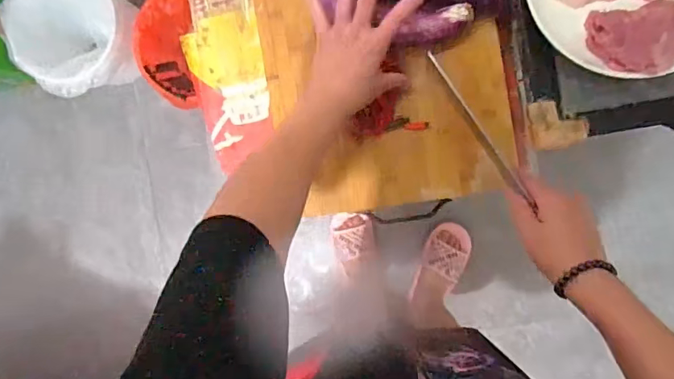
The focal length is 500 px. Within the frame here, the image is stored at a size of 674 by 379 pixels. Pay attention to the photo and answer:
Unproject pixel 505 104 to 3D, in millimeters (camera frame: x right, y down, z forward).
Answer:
(211, -108, 626)

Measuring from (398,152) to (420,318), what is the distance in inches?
28.47

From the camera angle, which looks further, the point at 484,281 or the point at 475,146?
the point at 484,281

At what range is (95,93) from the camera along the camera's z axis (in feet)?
4.407

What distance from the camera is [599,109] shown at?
1.644 feet

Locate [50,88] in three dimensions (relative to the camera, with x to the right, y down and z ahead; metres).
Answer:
(-0.649, -0.229, 1.088)

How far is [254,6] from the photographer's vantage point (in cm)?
63.0

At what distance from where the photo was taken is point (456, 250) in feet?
4.308

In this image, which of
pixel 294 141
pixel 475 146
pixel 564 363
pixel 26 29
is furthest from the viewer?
pixel 564 363

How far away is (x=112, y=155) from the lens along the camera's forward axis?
1.412 m

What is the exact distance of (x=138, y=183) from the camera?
143.5 cm

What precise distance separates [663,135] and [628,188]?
0.177 meters

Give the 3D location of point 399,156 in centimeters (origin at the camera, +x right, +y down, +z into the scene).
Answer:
(8.1, -4.4, 65.1)

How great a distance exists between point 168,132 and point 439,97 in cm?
95.2

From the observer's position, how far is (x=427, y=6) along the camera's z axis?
593mm

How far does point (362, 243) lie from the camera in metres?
1.317

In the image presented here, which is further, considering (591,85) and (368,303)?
(368,303)

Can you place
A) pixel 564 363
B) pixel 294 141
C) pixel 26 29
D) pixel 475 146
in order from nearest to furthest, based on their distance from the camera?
pixel 294 141, pixel 475 146, pixel 26 29, pixel 564 363

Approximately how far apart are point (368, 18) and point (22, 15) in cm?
94.9

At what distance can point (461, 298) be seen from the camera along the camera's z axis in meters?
1.416

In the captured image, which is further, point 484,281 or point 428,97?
point 484,281

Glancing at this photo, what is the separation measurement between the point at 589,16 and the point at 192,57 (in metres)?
0.480

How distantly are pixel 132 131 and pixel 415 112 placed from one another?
1016 mm
